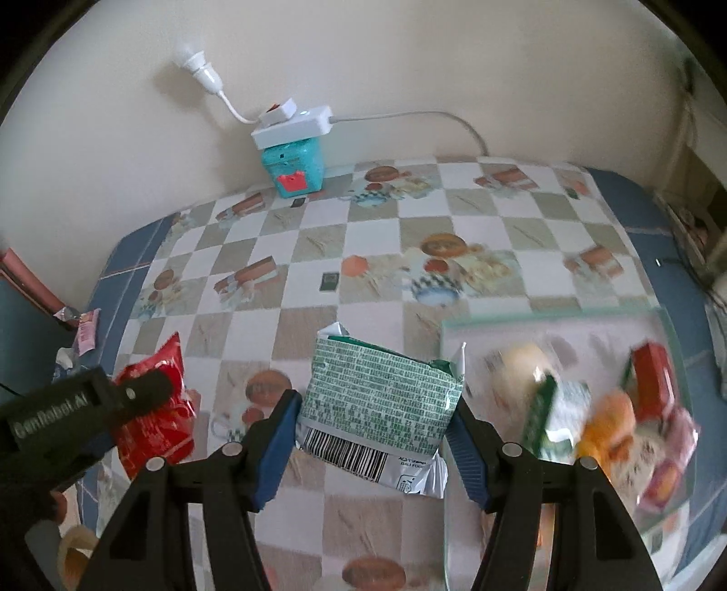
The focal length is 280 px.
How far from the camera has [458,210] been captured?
329 millimetres

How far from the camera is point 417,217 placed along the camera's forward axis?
33.3 cm

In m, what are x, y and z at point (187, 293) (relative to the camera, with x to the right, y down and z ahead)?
(-0.262, -0.038, 0.343)

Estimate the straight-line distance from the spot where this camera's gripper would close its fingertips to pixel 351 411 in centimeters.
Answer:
2.7

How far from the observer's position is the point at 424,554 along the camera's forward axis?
0.538ft

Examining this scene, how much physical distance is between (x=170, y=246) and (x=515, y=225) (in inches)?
22.32

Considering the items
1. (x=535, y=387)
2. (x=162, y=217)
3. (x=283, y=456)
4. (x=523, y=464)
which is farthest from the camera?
(x=162, y=217)

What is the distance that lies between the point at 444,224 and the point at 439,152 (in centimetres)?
17.8

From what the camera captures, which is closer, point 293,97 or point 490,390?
point 490,390

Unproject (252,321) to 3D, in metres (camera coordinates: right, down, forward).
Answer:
(-0.132, 0.001, 0.299)

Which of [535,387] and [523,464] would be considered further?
[535,387]

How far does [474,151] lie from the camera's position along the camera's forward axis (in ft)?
1.258

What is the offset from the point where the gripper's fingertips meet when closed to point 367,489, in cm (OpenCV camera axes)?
(-0.2, 10.3, 7.1)

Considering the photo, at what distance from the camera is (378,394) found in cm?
10.4

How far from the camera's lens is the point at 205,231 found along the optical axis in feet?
1.348

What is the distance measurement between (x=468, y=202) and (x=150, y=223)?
0.682m

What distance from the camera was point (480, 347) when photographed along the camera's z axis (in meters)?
0.238

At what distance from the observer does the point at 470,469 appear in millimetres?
73

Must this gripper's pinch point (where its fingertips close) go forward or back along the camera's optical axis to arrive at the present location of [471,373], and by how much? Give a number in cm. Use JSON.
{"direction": "forward", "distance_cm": 7.6}

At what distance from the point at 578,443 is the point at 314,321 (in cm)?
26.6

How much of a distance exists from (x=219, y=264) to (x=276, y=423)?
0.349 m

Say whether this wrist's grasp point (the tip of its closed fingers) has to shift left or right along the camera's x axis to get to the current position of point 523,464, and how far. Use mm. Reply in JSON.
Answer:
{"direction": "right", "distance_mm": 42}

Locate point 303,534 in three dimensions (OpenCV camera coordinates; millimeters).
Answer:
(-56, 186, 185)

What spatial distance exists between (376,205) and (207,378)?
30.4 centimetres

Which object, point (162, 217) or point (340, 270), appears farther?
point (162, 217)

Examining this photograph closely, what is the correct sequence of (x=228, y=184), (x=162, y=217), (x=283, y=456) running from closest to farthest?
1. (x=283, y=456)
2. (x=228, y=184)
3. (x=162, y=217)

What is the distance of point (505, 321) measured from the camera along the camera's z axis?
0.227 m
